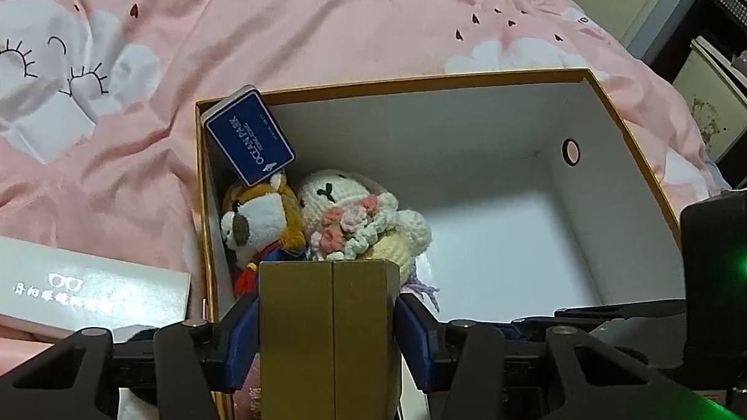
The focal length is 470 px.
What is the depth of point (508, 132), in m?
0.366
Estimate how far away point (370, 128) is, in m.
0.326
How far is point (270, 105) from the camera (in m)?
0.288
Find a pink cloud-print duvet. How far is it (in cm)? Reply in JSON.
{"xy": [31, 36], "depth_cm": 33.9}
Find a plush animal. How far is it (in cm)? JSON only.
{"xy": [352, 220], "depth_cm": 27.9}
